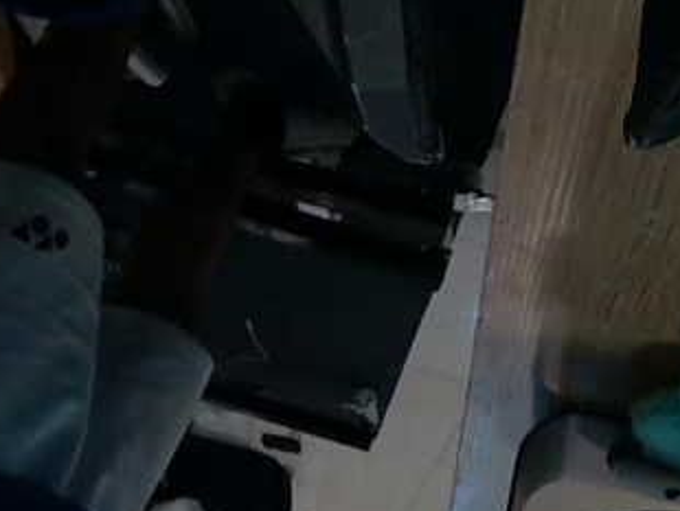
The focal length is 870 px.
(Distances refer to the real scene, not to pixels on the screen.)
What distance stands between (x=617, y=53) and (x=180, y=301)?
90.0 cm

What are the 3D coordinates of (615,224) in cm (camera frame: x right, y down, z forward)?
(8.1, -0.9, 25.3)

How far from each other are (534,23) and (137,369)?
32.28 inches

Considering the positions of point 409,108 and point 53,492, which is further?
point 53,492

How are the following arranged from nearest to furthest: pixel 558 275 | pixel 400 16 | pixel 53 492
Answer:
pixel 400 16, pixel 558 275, pixel 53 492

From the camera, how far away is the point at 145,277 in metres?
1.066

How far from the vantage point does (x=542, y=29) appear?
0.206 metres

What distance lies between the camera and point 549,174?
0.245 meters

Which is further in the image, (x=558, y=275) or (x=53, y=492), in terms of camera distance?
(x=53, y=492)

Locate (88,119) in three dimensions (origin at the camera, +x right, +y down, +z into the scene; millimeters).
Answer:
(-259, -143, 965)

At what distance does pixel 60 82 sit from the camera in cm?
96.1

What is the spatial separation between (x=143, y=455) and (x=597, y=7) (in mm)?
832

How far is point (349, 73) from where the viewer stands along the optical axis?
3.32 inches

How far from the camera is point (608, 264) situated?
26.8cm

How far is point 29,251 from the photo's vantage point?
0.842 metres

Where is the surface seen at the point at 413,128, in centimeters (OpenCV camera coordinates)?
(0.8, -1.3, 9.3)

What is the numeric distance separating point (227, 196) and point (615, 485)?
0.934 m

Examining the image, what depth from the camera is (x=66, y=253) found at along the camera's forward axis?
864mm

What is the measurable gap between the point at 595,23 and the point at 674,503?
0.661ft

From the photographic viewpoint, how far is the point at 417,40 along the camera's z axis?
0.260 feet

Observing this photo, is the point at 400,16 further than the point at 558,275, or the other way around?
the point at 558,275

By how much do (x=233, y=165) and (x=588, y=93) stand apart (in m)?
1.048

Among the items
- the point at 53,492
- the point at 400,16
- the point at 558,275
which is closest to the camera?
the point at 400,16
